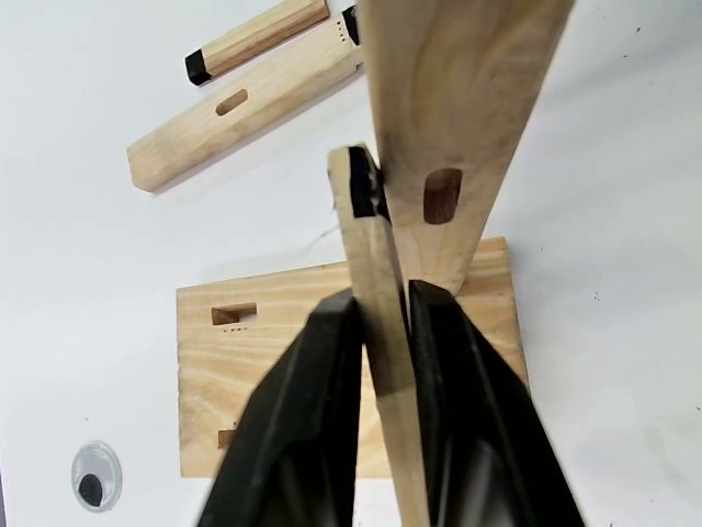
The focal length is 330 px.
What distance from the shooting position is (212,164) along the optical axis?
26.5 cm

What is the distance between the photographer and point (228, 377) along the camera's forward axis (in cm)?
21.5

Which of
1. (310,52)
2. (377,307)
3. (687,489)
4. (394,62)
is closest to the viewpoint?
(394,62)

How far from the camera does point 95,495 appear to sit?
0.890 ft

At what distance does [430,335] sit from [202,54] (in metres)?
0.297

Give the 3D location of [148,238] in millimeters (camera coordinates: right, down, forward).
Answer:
(-178, -33, 280)

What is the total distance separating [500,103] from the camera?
67mm

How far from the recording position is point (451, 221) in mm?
107

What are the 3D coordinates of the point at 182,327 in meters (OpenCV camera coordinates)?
(-0.123, 0.034, 0.230)

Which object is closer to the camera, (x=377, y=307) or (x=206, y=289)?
(x=377, y=307)

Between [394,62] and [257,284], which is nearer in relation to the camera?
[394,62]

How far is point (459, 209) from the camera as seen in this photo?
0.333 feet

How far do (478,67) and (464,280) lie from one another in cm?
12.3

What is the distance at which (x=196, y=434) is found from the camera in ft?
0.710

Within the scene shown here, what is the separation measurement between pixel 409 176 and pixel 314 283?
12.4cm

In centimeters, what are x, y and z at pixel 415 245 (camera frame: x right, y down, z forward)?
(2.0, -1.2, 11.9)

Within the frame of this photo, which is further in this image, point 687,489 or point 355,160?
point 687,489

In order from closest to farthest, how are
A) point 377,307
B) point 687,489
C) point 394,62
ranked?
point 394,62, point 377,307, point 687,489

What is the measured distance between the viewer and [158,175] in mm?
261

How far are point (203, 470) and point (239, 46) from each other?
29.8 cm

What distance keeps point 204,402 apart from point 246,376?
0.122ft

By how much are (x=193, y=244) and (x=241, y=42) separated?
0.513ft

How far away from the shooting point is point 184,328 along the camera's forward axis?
0.754ft
